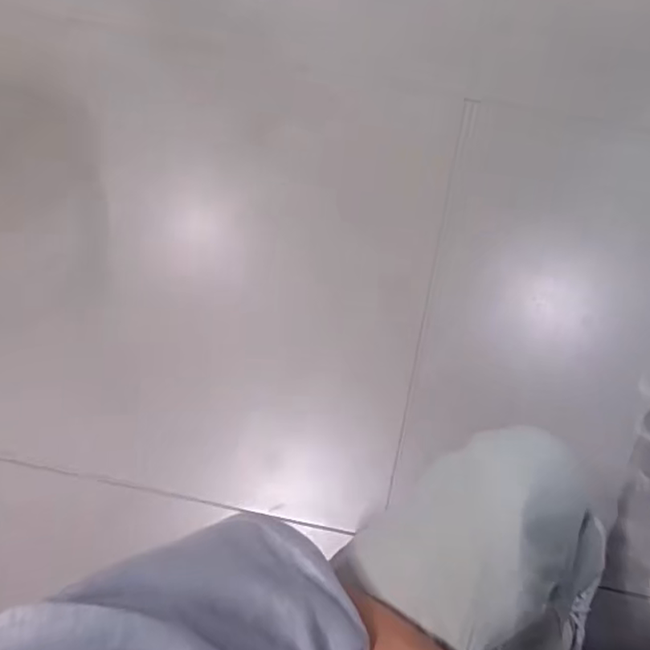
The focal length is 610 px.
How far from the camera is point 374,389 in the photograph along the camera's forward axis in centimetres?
97.7

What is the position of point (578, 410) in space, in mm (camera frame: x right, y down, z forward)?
(401, 134, 926)

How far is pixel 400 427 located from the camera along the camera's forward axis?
3.032ft

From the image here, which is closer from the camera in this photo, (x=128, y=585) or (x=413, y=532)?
(x=128, y=585)

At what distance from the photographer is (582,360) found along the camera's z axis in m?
0.94

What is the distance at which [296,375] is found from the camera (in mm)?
1056

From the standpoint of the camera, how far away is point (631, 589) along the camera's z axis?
817 millimetres

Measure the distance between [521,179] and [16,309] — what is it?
2.995 feet

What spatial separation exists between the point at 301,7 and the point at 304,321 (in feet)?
2.63

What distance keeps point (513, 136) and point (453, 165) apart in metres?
0.13

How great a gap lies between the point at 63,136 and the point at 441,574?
1056 mm

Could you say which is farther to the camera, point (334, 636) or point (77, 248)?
point (77, 248)

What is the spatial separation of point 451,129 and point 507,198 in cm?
16.5

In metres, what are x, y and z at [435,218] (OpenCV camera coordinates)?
(0.192, -0.183, 1.031)

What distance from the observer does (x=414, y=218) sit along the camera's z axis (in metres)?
1.06

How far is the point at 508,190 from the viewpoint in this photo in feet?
3.44

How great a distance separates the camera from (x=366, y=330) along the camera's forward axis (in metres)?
1.03

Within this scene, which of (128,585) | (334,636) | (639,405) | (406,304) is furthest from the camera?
(406,304)

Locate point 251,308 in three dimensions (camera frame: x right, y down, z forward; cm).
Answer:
(-12.9, -3.2, 113.6)

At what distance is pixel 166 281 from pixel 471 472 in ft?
2.65

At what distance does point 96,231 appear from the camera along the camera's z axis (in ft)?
3.75

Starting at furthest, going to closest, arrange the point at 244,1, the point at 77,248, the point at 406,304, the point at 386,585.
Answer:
1. the point at 244,1
2. the point at 77,248
3. the point at 406,304
4. the point at 386,585

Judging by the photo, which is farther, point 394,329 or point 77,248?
point 77,248
